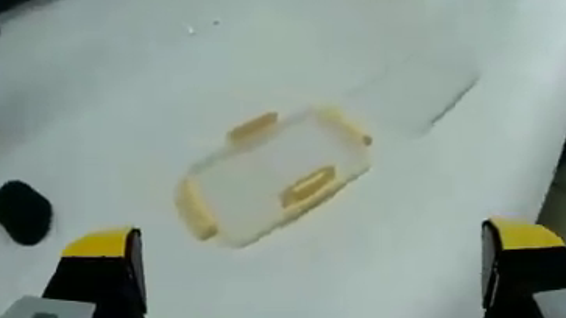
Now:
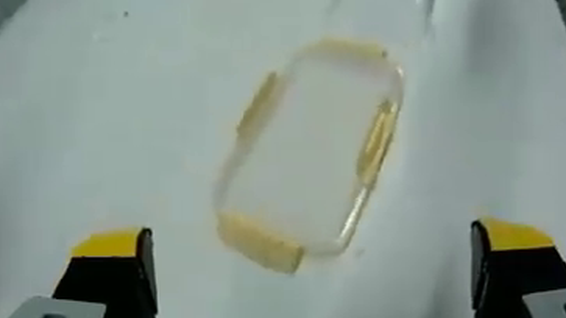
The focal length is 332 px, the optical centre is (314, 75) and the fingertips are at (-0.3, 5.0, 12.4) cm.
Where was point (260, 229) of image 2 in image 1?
[202, 203]
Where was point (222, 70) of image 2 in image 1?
[250, 95]
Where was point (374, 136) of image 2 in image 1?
[307, 185]
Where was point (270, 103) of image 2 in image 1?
[265, 133]
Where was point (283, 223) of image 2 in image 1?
[216, 208]
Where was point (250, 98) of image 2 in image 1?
[248, 119]
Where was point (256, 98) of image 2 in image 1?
[252, 122]
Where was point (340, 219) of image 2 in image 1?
[254, 226]
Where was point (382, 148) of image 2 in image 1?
[315, 198]
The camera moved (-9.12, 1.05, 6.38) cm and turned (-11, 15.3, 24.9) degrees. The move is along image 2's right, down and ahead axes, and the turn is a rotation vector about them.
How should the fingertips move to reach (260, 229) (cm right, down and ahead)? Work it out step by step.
Match in image 1: (202, 203)
Lens distortion: significant, but it mostly cancels in the depth
With the camera's turn undone = (202, 203) rotated by (11, -15.3, -24.9) degrees = (163, 200)
Disparity in x = 163 - 260 = -97 px
Pixels from centre = 163 - 314 = -151 px
Depth = (focal length × move right - pixels from centre × move ahead) / disparity = (332 × (-9.12) - (-151) × 6.38) / (-97) = (-3027.84 - (-963.38)) / (-97) = -2064.46 / (-97) = 21.3 cm
Right of the camera ≈ -3.8 cm
Down from the camera ≈ 10.8 cm
From the fingertips = (right, down, depth) - fingertips = (-3.8, 10.8, 21.3) - (-0.3, 5.0, 12.4) = (-3.5, 5.8, 8.9) cm
Between the fingers? no
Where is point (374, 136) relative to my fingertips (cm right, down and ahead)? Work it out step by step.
Match in image 1: (307, 185)
Lens distortion: small
With the camera's turn undone = (307, 185) rotated by (11, -15.3, -24.9) degrees = (254, 133)
Disparity in x = 254 - 374 = -120 px
Pixels from centre = 254 - 314 = -60 px
Depth = (focal length × move right - pixels from centre × move ahead) / disparity = (332 × (-9.12) - (-60) × 6.38) / (-120) = (-3027.84 - (-382.8)) / (-120) = -2645.04 / (-120) = 22.0 cm
Right of the camera = (x - centre x) × depth / focal length = (374 - 314) × 22.0 / 332 = 4.0 cm
Down from the camera = (y - centre y) × depth / focal length = (136 - 75) × 22.0 / 332 = 4.0 cm
From the fingertips = (right, down, depth) - fingertips = (4.0, 4.0, 22.0) - (-0.3, 5.0, 12.4) = (4.3, -1.0, 9.6) cm
Between the fingers? no
